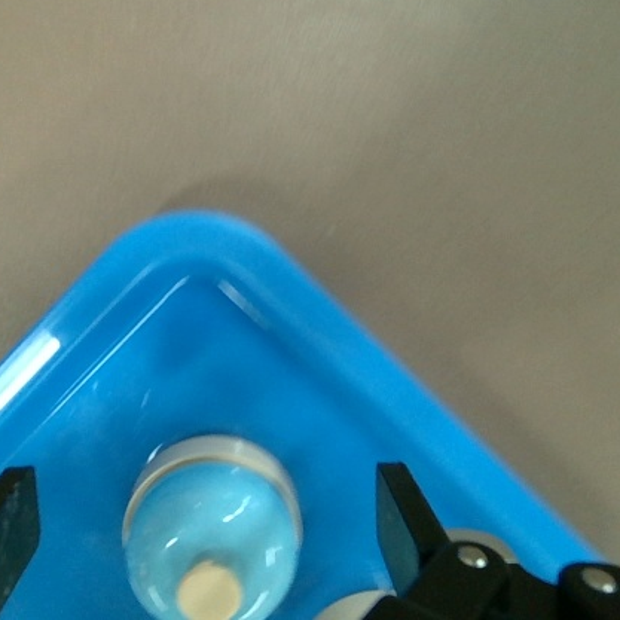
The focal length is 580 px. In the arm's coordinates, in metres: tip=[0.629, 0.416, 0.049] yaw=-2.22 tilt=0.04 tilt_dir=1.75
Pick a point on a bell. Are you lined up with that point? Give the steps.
Bell: pixel (210, 531)
Spot straight below the gripper: (216, 411)
Offset right in the image: about -0.001 m
Offset up in the image: about -0.027 m
Image right, in the arm's axes = (cos(yaw), sin(yaw)) = (cos(-2.22), sin(-2.22)) = (-0.605, -0.797)
Image up, in the arm's axes = (-sin(yaw), cos(yaw)) = (0.797, -0.605)
Move = offset right * image right + offset up * image up = -0.001 * (-0.605, -0.797) + (-0.027) * (0.797, -0.605) = (-0.021, 0.017) m
Goal = tip + move = (0.629, 0.416) + (-0.021, 0.017) = (0.608, 0.433) m
Length of the move = sqrt((-0.021)^2 + 0.017^2) = 0.027 m
Lined up (within 0.02 m)? 0.027 >= 0.02, so no
